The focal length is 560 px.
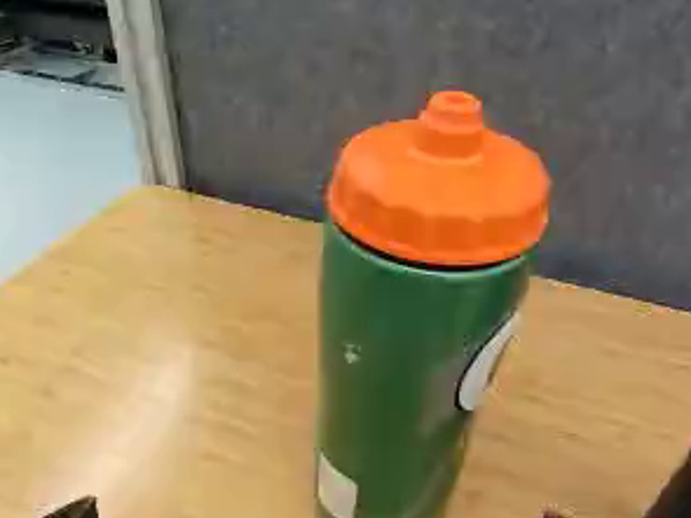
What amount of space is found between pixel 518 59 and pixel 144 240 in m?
0.34

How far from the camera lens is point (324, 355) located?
0.22 metres

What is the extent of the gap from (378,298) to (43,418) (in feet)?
0.91

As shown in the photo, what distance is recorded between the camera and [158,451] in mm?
327

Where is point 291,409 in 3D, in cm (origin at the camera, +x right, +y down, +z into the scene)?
(-3.7, 10.0, 36.3)

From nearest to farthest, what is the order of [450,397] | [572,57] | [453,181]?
[453,181] < [450,397] < [572,57]

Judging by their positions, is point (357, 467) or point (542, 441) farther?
point (542, 441)

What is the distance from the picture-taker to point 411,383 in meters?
0.20

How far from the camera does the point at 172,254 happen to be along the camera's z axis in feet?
1.67

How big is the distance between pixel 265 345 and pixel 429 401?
9.14 inches

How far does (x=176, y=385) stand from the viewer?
0.38 m

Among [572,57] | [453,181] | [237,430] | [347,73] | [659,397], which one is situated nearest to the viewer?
[453,181]

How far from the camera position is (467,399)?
209 mm

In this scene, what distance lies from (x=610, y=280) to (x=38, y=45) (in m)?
3.44

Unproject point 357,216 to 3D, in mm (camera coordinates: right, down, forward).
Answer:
(3, -12, 180)

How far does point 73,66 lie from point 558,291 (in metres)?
3.09

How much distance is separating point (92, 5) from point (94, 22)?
0.229 feet

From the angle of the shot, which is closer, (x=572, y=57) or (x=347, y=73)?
(x=572, y=57)

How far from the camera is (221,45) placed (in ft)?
1.79

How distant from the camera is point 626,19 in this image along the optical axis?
0.43 m

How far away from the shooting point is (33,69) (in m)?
2.98

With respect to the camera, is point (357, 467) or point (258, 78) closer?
point (357, 467)

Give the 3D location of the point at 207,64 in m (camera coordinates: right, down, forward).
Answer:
(-0.128, -0.171, 0.560)
